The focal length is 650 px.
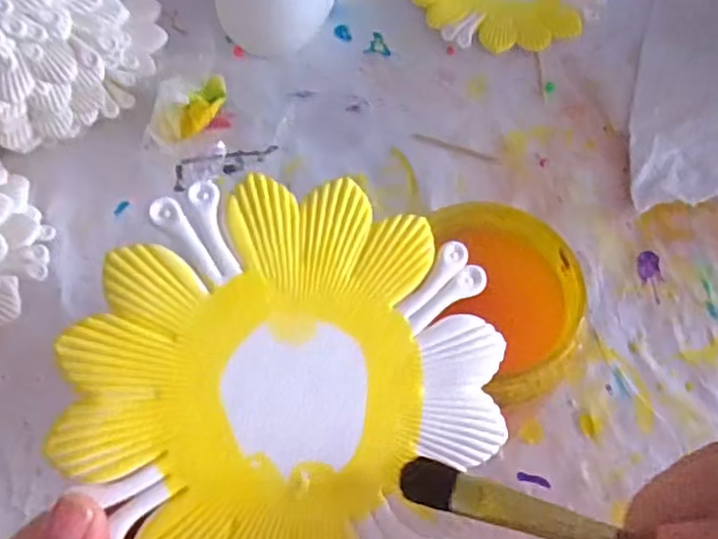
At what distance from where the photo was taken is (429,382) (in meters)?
0.196

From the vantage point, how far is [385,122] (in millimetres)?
401

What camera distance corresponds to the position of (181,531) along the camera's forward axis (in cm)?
17.7

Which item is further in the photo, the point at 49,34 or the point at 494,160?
the point at 494,160

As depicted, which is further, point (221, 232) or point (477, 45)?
point (477, 45)

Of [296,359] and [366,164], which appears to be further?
[366,164]

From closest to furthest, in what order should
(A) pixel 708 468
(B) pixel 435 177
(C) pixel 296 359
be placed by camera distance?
(A) pixel 708 468, (C) pixel 296 359, (B) pixel 435 177

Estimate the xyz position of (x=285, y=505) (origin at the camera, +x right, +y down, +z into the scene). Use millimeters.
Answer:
(-20, 66, 182)

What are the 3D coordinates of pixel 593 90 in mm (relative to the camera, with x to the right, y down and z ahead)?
(148, -112, 403)

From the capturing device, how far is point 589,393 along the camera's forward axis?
1.052 feet

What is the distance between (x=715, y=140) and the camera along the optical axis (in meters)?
0.376

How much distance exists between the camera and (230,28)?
1.388ft

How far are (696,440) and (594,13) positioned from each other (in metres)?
0.275

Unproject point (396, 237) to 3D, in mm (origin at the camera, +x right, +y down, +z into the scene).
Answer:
(12, -10, 205)

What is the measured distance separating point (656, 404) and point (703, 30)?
0.245 metres

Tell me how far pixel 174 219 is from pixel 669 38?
0.358m

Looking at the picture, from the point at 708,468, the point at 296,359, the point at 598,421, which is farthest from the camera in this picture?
the point at 598,421

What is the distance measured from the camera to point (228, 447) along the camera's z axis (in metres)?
0.183

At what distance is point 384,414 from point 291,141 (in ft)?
0.796

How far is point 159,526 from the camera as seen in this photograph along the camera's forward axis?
17.7 cm

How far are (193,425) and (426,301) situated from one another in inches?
3.03

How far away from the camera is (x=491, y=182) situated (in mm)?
377

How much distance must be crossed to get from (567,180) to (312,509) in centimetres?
26.4
